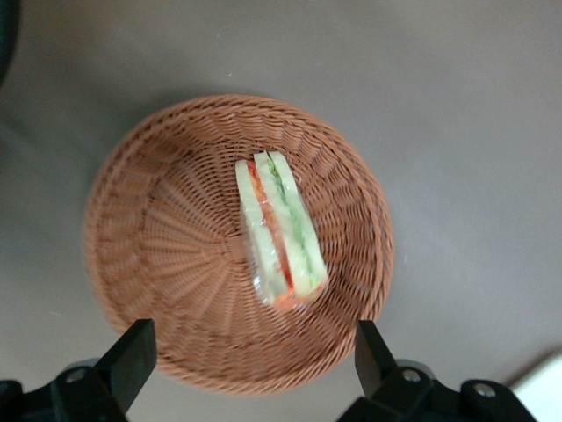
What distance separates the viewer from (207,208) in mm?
353

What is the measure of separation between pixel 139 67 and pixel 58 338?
0.33 meters

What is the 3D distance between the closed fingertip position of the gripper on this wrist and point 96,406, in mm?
87

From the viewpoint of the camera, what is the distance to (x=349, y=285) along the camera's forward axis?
34.8cm

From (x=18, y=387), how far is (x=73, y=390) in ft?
0.06

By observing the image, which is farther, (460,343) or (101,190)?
(460,343)

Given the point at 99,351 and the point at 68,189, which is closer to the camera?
the point at 68,189

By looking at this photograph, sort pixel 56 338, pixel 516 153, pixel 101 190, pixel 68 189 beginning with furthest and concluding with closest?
pixel 56 338
pixel 68 189
pixel 516 153
pixel 101 190

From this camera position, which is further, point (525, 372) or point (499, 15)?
point (525, 372)

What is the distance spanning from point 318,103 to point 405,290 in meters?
0.22

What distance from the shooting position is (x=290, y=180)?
0.31m

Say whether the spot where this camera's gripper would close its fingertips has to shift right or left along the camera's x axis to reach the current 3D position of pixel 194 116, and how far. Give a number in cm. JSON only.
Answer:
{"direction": "left", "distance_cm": 6.6}

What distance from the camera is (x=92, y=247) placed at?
32.8cm

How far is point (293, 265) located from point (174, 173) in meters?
0.18

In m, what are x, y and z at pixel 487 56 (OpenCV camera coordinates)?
(0.197, -0.153, 0.326)

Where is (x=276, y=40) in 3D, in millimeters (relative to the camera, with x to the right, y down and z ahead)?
(-7, -171, 331)

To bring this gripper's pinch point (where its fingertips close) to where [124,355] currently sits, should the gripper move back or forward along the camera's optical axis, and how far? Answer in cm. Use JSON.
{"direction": "back", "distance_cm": 4.6}

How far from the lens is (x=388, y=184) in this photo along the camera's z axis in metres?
0.35

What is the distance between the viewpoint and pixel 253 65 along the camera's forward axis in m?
0.34

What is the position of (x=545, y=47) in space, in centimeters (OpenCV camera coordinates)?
(24.9, -15.9, 32.2)

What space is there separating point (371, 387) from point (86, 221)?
304mm

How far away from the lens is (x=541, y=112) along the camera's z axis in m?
0.33

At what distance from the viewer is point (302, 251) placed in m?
0.25

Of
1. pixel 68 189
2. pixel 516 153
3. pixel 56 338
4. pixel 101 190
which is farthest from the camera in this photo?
pixel 56 338

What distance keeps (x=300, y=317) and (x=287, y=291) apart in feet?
0.47

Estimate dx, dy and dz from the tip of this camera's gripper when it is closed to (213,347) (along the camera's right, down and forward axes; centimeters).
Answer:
(-6.4, 9.2, 20.8)

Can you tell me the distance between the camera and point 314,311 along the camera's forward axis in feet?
1.21
